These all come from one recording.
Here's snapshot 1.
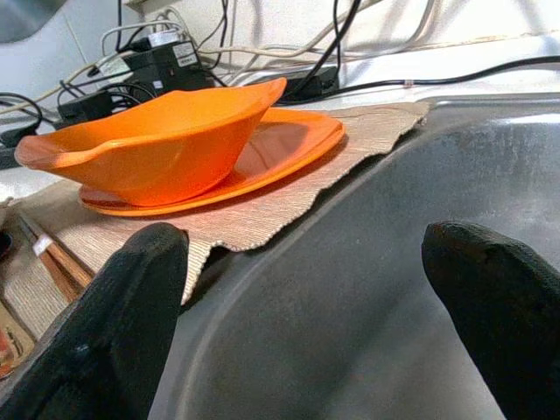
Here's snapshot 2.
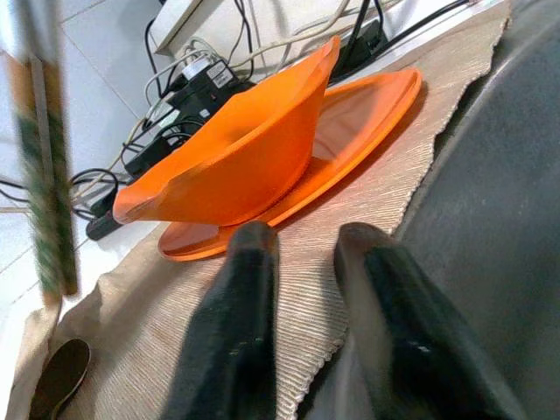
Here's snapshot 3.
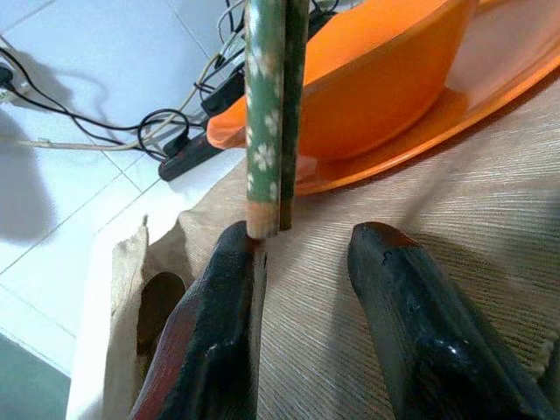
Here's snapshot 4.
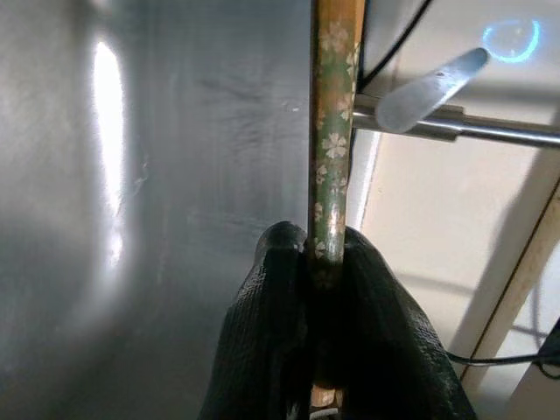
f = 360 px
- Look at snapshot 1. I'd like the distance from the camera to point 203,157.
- 0.217 meters
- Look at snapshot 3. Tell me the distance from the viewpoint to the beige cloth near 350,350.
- 0.095 meters
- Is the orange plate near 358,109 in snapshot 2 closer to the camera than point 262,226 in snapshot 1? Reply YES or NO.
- NO
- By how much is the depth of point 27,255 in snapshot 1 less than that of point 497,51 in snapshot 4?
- 0.065 meters
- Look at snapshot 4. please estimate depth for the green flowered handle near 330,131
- 0.068 meters
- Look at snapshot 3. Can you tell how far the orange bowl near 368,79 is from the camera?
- 0.137 meters
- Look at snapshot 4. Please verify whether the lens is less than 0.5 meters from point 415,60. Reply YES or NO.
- YES
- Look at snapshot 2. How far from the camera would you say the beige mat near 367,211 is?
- 0.151 meters
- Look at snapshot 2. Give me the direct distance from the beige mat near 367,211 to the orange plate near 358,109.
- 0.114 meters
